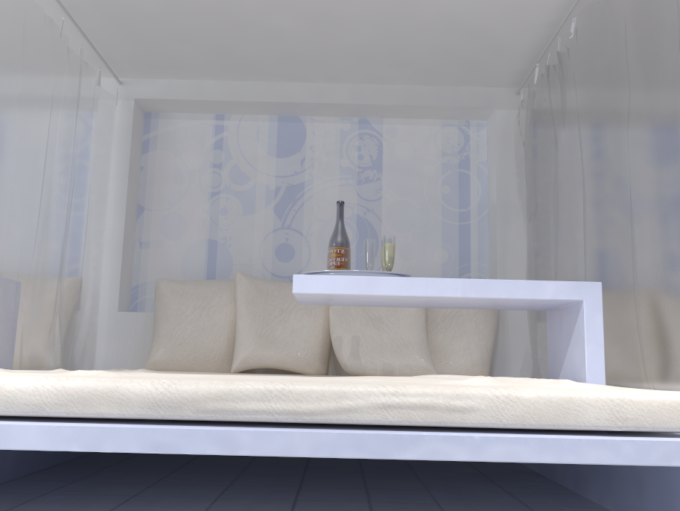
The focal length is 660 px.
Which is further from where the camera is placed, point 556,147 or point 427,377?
point 556,147

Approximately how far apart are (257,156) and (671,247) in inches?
95.9

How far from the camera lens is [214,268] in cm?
371

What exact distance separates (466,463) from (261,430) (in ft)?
6.60

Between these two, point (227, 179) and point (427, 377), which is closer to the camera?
point (427, 377)

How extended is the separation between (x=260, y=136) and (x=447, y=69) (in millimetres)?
1129

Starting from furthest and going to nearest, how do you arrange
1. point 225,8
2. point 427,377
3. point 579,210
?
point 225,8 > point 579,210 > point 427,377

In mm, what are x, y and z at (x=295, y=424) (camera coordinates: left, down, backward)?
(105, 397, -1546)

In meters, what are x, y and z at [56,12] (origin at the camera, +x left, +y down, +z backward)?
(1.29, -1.10, -3.02)

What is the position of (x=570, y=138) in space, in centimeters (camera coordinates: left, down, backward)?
(-98, -50, -283)

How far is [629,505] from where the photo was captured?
2.00 metres

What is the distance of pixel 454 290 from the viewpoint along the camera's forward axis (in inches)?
89.3

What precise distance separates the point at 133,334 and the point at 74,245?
23.3 inches

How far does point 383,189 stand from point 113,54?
1.60 metres

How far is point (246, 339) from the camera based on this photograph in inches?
127

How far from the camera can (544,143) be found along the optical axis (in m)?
3.19

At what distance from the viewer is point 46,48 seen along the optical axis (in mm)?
2772

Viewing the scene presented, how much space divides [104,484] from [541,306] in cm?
174

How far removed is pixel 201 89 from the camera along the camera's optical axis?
368 cm

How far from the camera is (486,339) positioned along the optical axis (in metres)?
3.32

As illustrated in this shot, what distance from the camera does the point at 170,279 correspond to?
3.51 m

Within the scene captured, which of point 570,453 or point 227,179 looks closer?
point 570,453

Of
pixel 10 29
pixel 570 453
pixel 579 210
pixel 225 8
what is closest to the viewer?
pixel 570 453
